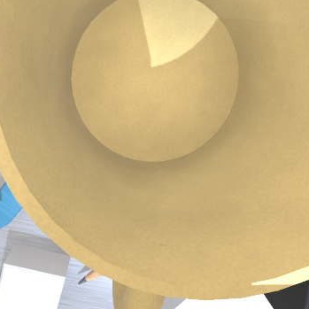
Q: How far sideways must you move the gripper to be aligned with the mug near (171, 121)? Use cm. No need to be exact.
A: right 3 cm
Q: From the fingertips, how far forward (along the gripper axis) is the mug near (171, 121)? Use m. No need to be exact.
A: 0.03 m
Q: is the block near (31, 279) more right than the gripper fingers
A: no
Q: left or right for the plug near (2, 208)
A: left
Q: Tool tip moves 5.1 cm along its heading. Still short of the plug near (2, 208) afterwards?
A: no
